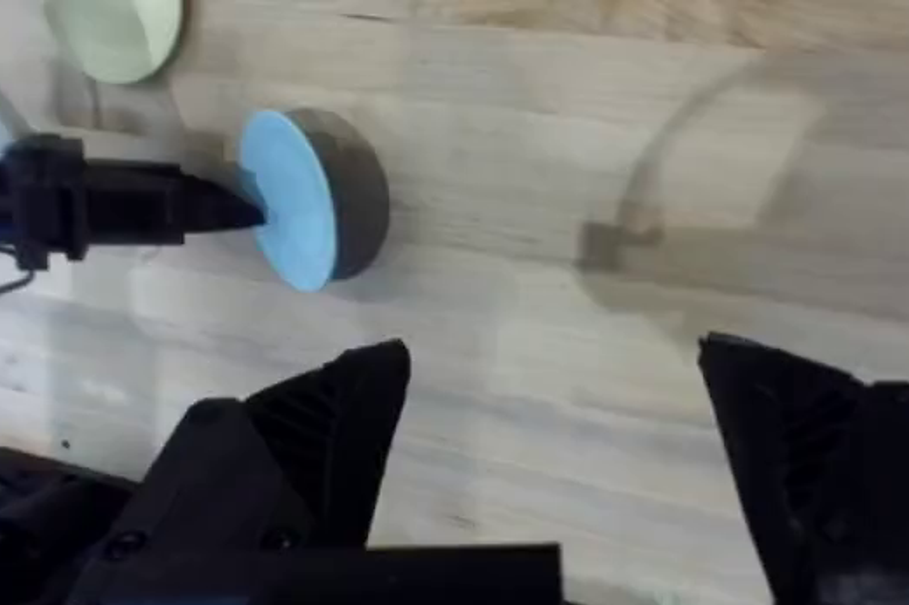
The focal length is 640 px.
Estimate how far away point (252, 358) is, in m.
0.477
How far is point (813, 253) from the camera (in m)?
0.363
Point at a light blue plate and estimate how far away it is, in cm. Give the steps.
Pixel: (281, 164)
Opposite edges: (268, 110), (312, 289)
Apparent size = √((312 - 268)² + (289 - 110)²) = 184 px
True size ≈ 11.4 cm
Depth = focal length · true size / apparent size = 640 · 11.4 / 184 = 39.7 cm
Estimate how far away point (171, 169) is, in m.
0.422
